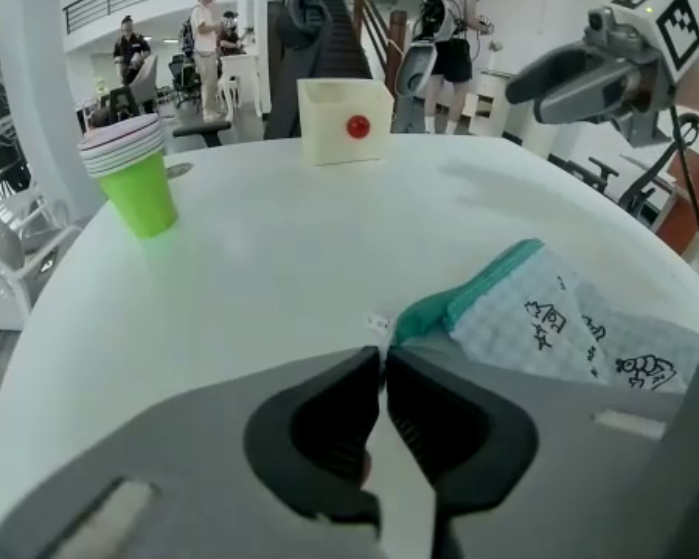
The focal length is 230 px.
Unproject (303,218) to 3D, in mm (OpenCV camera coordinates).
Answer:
(-45, -58, 218)

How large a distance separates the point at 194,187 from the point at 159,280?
15.5 cm

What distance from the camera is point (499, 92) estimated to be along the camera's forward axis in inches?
61.70

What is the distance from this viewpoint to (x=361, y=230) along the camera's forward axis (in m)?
0.209

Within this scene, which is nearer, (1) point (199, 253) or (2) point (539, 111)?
(2) point (539, 111)

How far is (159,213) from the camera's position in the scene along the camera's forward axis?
0.188 m

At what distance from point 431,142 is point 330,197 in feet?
0.940

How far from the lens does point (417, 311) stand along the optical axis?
0.144m

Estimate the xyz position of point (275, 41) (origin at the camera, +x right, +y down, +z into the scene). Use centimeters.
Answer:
(-83.5, -232.2, 156.8)

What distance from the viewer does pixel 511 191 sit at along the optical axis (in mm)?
265

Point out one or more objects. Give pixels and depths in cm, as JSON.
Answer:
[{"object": "small white tag", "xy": [373, 325], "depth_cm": 14.9}]

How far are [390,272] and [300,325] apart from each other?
7.6 cm

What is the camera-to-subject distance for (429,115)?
1624 mm

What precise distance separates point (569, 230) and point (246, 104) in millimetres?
3616

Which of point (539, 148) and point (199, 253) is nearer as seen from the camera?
point (199, 253)

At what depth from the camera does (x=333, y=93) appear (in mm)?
261

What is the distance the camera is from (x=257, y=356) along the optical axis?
13.5cm

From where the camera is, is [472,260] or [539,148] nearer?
[472,260]
